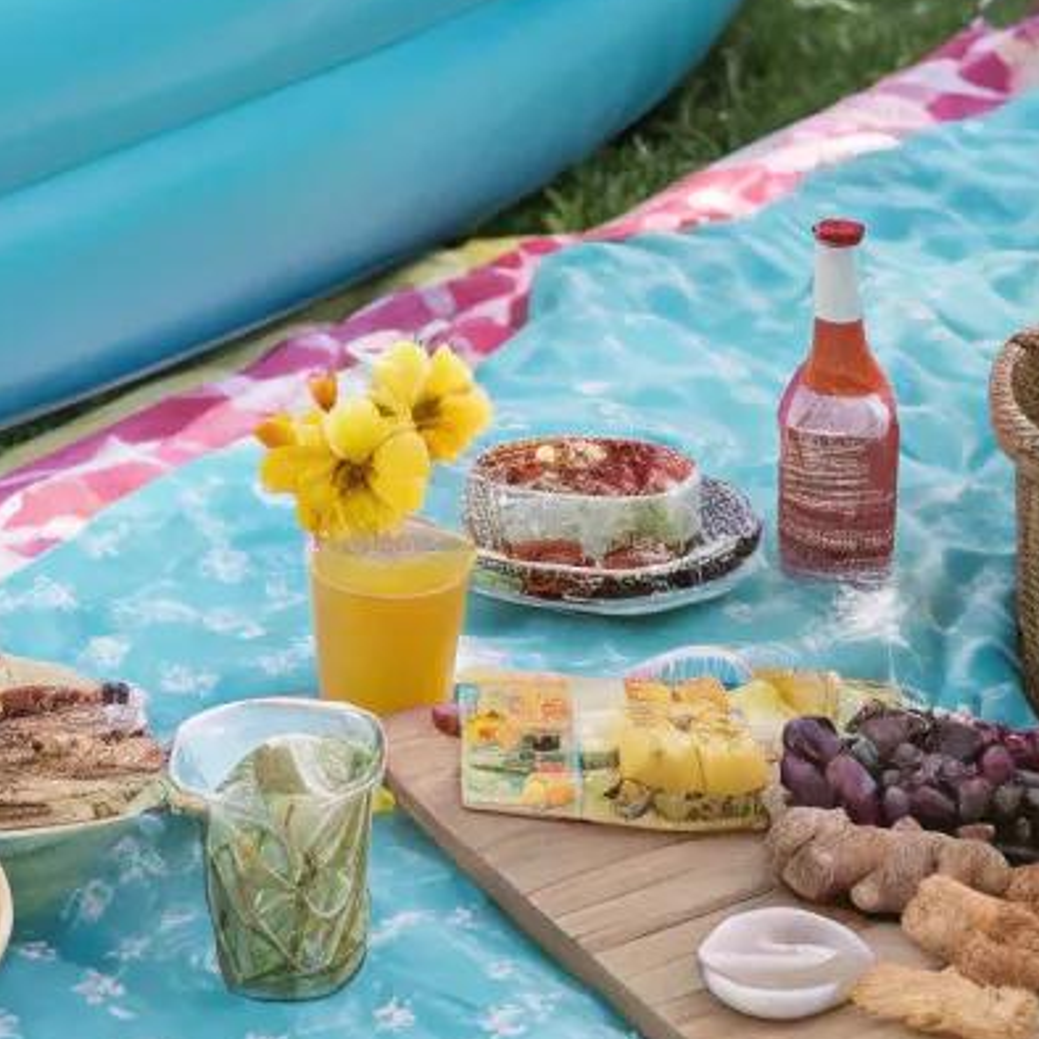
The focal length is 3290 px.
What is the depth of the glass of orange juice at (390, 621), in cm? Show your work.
Edge pixels: (389, 533), (387, 722)
Actual size ≈ 14.6 cm
Size in pixels = √((389 - 387)² + (722 - 533)²) = 189 px
Distance = focal length × actual size / size in pixels = 3290 × 14.6 / 189 = 254.1 cm
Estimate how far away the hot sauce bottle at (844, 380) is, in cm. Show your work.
Edge pixels: (844, 218), (835, 581)
Actual size ≈ 30.2 cm
Size in pixels = √((844 - 835)² + (581 - 218)²) = 363 px
Distance = focal length × actual size / size in pixels = 3290 × 30.2 / 363 = 273.7 cm
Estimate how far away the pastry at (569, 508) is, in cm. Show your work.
Edge pixels: (463, 498), (700, 507)
Actual size ≈ 19.8 cm
Size in pixels = √((700 - 463)² + (507 - 498)²) = 237 px
Distance = focal length × actual size / size in pixels = 3290 × 19.8 / 237 = 274.9 cm
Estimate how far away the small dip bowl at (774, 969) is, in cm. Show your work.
Edge pixels: (696, 959), (872, 959)
Actual size ≈ 11.6 cm
Size in pixels = 872 - 696 = 176 px
Distance = focal length × actual size / size in pixels = 3290 × 11.6 / 176 = 216.8 cm
